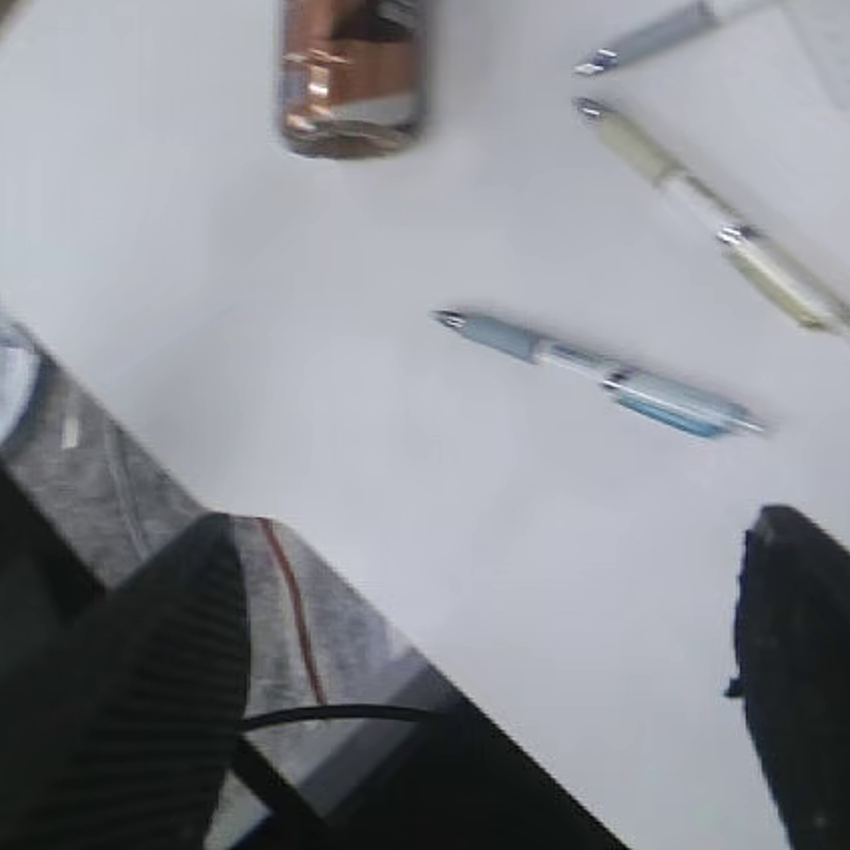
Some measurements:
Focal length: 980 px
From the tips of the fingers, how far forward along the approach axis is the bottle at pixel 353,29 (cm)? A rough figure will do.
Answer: 31
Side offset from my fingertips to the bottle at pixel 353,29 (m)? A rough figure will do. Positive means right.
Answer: -0.05
